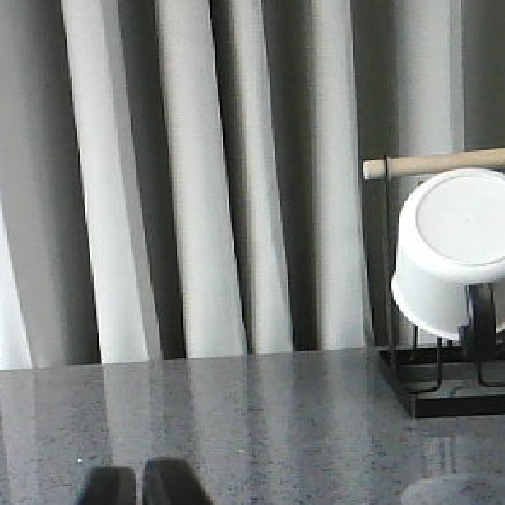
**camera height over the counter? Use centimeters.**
It's 21.4 cm up.

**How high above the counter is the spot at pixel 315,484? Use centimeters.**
Its height is 0.0 cm.

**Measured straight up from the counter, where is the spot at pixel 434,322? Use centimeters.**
It's 6.6 cm up.

